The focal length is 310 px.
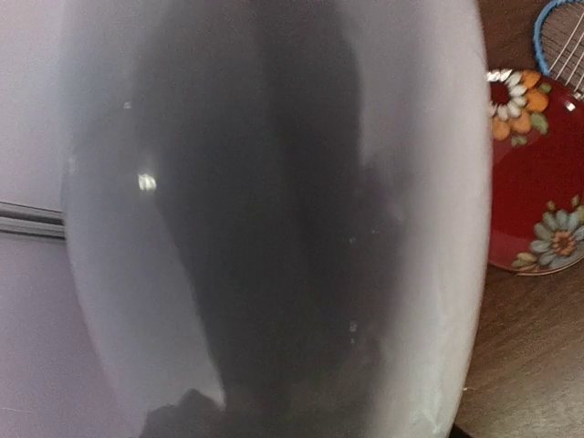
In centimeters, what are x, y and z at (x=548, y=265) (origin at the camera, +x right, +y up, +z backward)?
(16.4, -2.4, -15.6)

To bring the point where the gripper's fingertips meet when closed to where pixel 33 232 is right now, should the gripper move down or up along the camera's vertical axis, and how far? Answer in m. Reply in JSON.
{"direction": "up", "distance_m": 0.048}

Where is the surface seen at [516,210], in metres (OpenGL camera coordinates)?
(0.150, 0.013, -0.176)

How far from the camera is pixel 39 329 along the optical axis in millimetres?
242

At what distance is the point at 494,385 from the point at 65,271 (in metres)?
0.460

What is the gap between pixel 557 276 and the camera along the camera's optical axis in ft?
0.539

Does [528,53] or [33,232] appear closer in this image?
[528,53]

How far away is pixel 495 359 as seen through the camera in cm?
17.9

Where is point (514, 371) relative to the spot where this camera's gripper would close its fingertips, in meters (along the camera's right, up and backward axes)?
(0.156, -0.052, -0.078)

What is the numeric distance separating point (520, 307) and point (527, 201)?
7.5cm

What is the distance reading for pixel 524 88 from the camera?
6.92 inches

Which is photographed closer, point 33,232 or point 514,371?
point 514,371

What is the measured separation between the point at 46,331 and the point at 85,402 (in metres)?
0.089

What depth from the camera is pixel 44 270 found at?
0.279m

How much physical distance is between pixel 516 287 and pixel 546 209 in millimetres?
59

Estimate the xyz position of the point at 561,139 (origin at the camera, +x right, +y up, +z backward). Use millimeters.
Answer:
(192, 65, -162)

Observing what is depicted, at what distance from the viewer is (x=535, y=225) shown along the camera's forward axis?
16.9 cm

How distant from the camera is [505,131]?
0.603ft

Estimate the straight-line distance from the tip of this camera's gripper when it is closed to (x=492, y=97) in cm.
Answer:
23.3

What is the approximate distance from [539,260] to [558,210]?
4.1cm

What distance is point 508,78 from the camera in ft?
0.598

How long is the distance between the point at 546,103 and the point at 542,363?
193 millimetres

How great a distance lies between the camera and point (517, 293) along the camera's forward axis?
17.8 centimetres

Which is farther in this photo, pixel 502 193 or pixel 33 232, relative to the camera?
pixel 33 232
